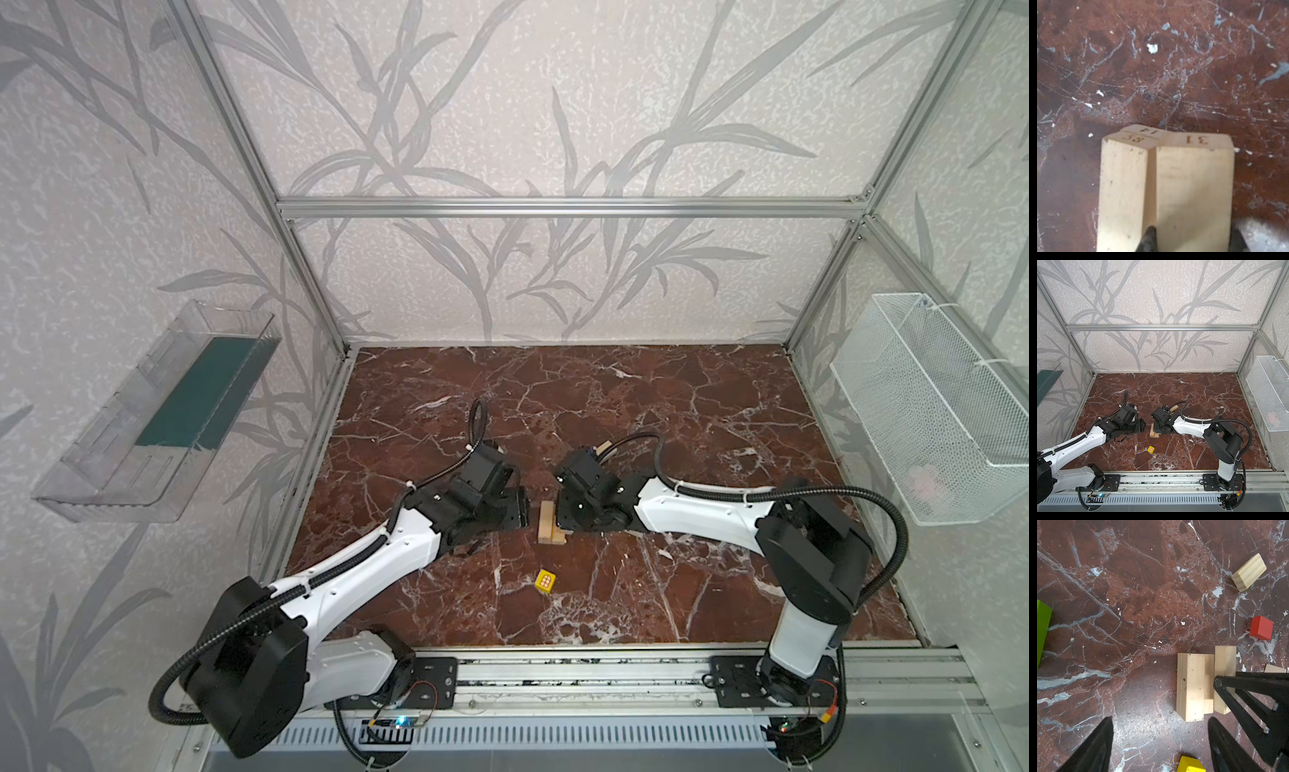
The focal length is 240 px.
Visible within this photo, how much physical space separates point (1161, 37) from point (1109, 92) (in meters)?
0.044

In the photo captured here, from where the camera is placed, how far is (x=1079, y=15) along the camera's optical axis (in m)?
0.144

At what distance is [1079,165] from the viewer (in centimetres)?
16.5

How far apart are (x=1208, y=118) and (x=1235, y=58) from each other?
1.21 inches

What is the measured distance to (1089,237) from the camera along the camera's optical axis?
0.172 m

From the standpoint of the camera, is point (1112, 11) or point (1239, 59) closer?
point (1239, 59)

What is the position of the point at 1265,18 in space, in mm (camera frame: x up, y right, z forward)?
(44, 45, 99)

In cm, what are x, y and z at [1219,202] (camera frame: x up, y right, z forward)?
(-2.3, 1.9, 7.9)

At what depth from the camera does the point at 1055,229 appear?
18.5cm

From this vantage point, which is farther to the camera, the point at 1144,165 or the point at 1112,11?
the point at 1112,11

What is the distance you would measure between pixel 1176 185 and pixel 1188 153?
11 millimetres

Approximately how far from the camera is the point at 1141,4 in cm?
12.5

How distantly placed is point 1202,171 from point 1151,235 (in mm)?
30

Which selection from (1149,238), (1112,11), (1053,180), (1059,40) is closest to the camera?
(1149,238)

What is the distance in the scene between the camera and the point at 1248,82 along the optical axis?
0.354 feet

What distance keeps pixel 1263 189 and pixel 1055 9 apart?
153mm

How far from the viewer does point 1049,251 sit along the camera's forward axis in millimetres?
192

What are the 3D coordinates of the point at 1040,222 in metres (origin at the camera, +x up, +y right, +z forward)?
(-0.063, -0.085, 0.191)

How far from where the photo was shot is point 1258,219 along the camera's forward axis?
118 mm

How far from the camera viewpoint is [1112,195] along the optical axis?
0.117 m

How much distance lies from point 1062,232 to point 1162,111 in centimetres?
11.3

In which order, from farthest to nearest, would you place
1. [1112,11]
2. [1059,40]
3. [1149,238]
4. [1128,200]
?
[1059,40] > [1112,11] > [1128,200] > [1149,238]
